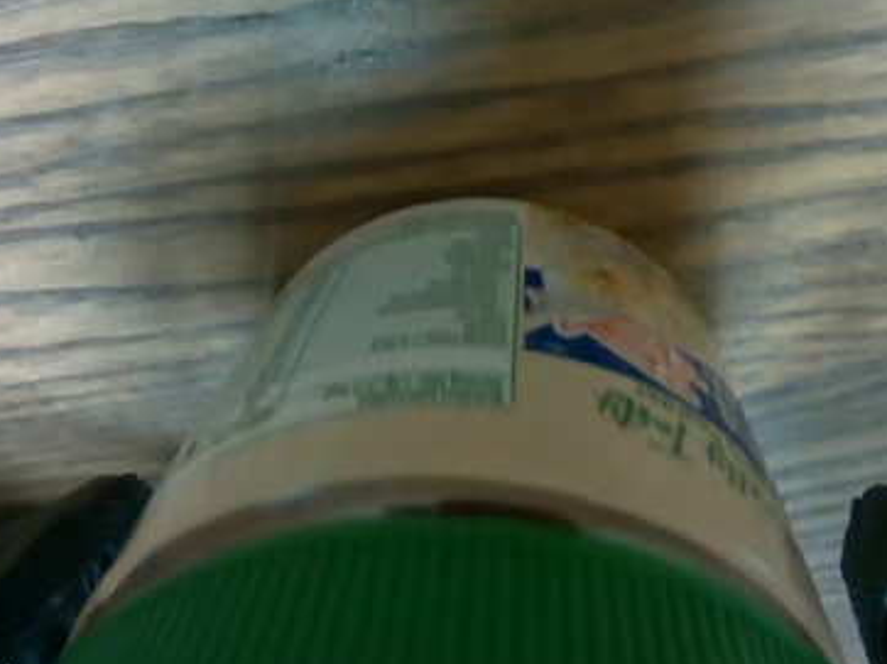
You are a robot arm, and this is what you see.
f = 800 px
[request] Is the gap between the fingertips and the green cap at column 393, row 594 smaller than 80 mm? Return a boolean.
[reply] true
